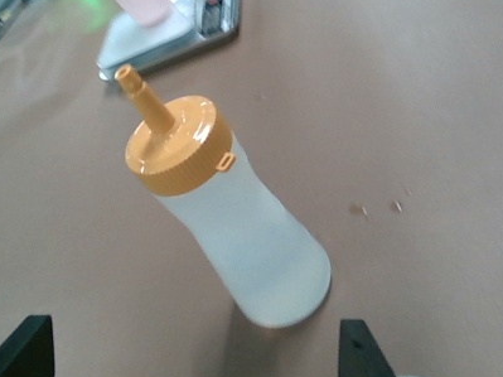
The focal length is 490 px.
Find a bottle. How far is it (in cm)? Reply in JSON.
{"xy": [185, 154], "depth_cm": 22.2}
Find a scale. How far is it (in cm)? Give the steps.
Position in the image: (206, 19)
Endpoints: (101, 50), (240, 0)
Apparent size = √((240 - 101)² + (50 - 0)²) = 148 px
Actual size ≈ 20.0 cm
Depth = focal length × actual size / apparent size = 490 × 20.0 / 148 = 66.2 cm
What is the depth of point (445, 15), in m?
0.459
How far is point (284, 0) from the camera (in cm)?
61.7
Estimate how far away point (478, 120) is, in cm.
36.1
